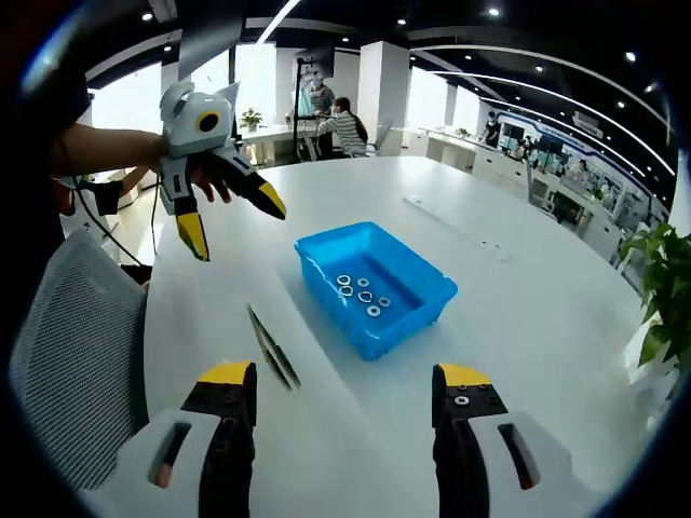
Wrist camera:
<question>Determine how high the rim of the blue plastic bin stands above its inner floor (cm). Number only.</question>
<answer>5.2</answer>
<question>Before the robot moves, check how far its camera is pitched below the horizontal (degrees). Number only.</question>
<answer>37</answer>
